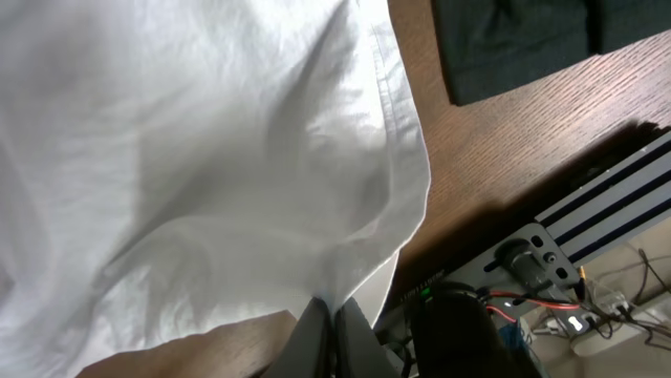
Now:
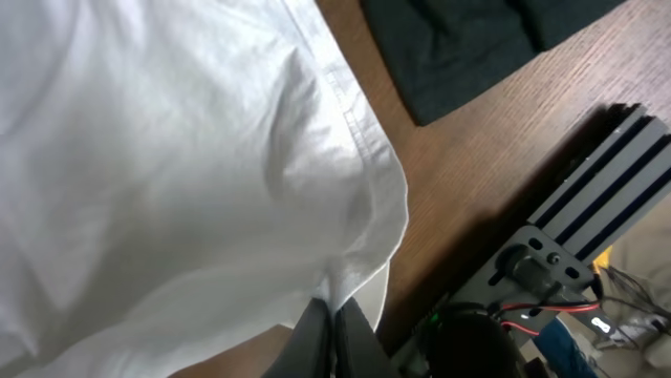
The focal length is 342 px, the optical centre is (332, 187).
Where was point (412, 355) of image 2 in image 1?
[397, 321]
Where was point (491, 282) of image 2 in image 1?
[486, 269]
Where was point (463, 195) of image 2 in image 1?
[479, 182]
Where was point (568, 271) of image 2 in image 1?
[559, 271]
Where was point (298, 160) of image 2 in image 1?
[322, 116]
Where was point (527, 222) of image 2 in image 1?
[535, 219]
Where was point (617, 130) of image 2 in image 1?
[643, 149]
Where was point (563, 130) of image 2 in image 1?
[590, 138]
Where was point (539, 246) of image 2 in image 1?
[540, 244]
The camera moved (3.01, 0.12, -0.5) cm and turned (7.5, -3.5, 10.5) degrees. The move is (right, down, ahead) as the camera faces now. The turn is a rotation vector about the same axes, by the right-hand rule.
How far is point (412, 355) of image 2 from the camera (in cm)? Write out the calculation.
Same point in image 1: (397, 321)
Lens distortion: small
Corrected for the turn = (397, 321) rotated by (-7.5, 3.5, -10.5) degrees = (453, 361)
Parallax in x = 453 - 412 = 41 px
Pixels from centre = 453 - 332 = 121 px
Depth = (focal length * move right - pixels from centre * move ahead) / parallax = (342 * 3.01 - 121 * (-0.5)) / 41 = (1029.42 - (-60.5)) / 41 = 1089.92 / 41 = 26.6 cm
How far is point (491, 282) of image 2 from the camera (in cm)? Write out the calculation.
Same point in image 1: (486, 269)
Lens distortion: small
Corrected for the turn = (486, 269) rotated by (-7.5, 3.5, -10.5) degrees = (536, 287)
Parallax in x = 536 - 491 = 45 px
Pixels from centre = 536 - 332 = 204 px
Depth = (focal length * move right - pixels from centre * move ahead) / parallax = (342 * 3.01 - 204 * (-0.5)) / 45 = (1029.42 - (-102)) / 45 = 1131.42 / 45 = 25.1 cm
